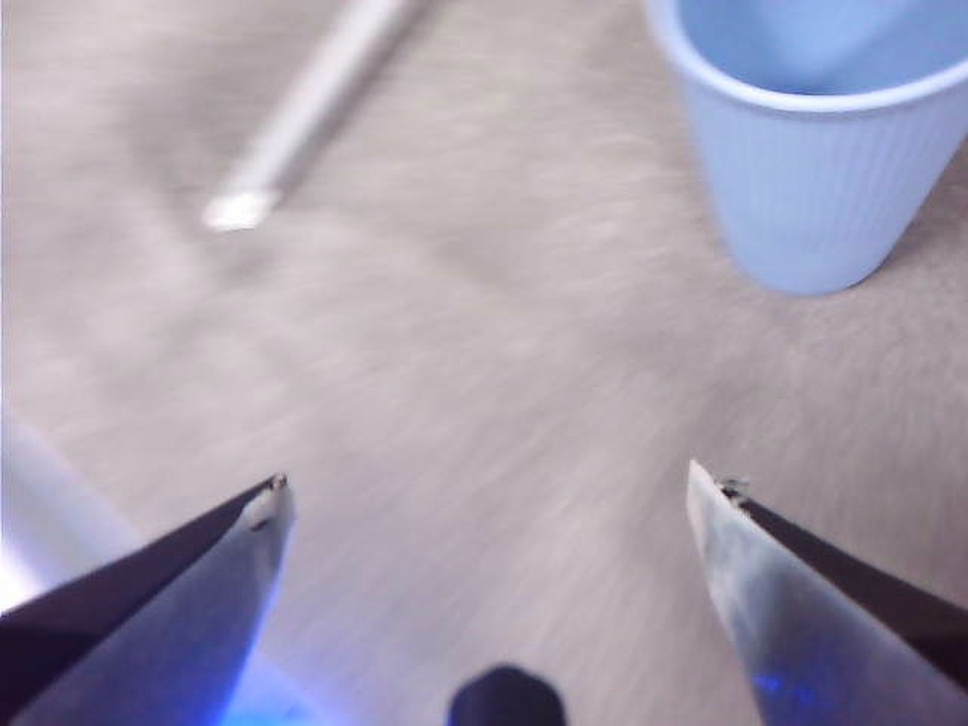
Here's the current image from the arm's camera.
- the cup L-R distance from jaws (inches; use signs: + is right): 2.9
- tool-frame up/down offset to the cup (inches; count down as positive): -2.8
